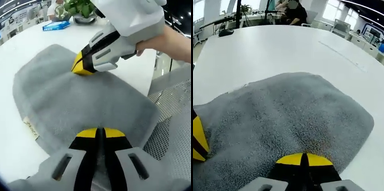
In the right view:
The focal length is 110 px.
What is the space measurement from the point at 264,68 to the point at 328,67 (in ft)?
0.599

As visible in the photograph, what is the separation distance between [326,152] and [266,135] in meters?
0.075

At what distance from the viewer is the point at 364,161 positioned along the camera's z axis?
4.23 inches

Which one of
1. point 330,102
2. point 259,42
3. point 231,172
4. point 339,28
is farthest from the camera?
point 339,28

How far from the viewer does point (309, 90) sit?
173mm

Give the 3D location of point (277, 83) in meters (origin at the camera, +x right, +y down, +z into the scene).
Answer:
(-0.018, -0.021, 0.178)

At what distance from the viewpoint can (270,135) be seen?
0.117 meters

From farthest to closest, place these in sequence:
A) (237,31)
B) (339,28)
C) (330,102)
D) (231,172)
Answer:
(339,28) → (237,31) → (330,102) → (231,172)

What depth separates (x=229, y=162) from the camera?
87mm

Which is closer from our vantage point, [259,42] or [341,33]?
[259,42]

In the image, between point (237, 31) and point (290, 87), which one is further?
point (237, 31)

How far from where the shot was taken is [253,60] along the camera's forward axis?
0.256 m

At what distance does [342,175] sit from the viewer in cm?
9.5

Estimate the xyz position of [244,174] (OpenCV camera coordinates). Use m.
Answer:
(-0.051, 0.083, 0.082)

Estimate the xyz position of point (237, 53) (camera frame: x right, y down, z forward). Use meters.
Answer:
(-0.159, -0.129, 0.281)

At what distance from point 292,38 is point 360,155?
51.1cm

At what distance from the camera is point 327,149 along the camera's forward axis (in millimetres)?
108

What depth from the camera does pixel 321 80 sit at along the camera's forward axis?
0.673 feet

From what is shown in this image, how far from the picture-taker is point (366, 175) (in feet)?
0.292

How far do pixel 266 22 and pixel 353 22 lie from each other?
539.3cm

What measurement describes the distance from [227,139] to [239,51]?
11.24 inches

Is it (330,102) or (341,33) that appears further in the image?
(341,33)

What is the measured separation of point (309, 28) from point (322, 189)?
1028mm
